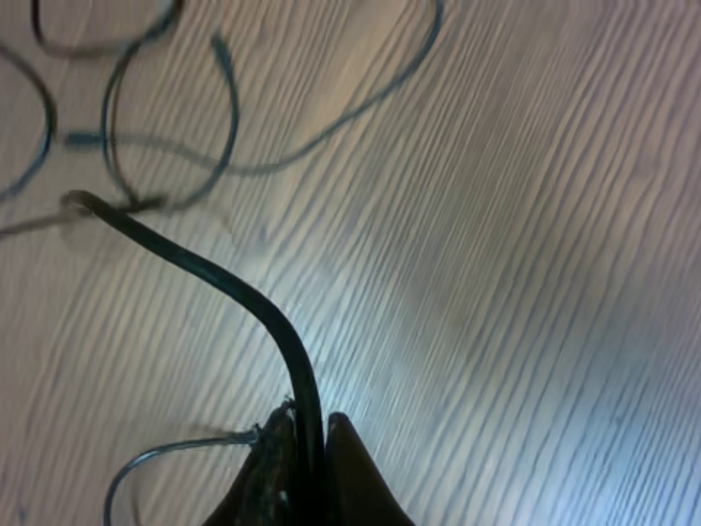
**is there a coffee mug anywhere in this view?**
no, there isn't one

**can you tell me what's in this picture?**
a slightly blurry view of dark, thin, curved cord-like pieces on a surface with a wood grain pattern, with dark pointed tips at the bottom edge.

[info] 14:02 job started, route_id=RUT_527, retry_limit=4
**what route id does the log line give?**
the route id is RUT_527.

**i need the depth for the table at [560, 219]
(Unit: mm)**
325 millimeters.

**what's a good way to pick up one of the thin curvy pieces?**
pinch it gently around the middle

